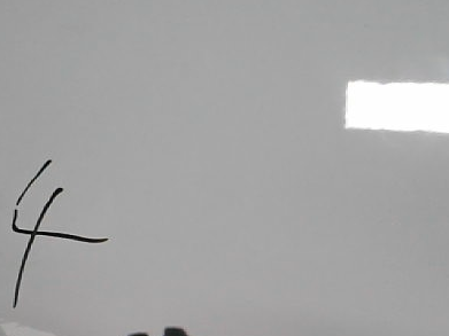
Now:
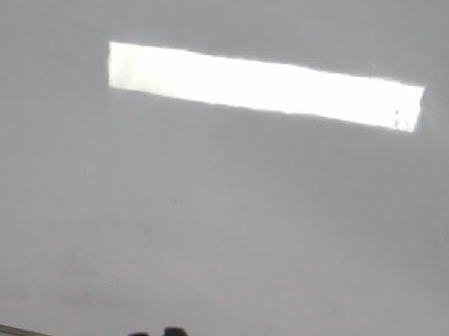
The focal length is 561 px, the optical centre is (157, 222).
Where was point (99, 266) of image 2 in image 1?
out of view
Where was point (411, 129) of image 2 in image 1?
out of view
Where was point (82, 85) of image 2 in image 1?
[362, 226]
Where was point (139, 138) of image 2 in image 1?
[423, 278]
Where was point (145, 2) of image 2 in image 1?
[423, 144]
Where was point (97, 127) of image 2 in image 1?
[379, 267]
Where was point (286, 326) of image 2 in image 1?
out of view
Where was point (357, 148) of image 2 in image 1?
out of view
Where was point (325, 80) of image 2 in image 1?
out of view
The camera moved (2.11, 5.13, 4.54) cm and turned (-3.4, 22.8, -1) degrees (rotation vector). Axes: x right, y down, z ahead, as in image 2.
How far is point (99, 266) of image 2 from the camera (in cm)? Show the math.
Match in image 1: out of view, so can't triangulate
Depth ~ 25.2 cm
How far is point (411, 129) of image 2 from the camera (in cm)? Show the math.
Match in image 1: out of view, so can't triangulate
Depth ~ 26.4 cm
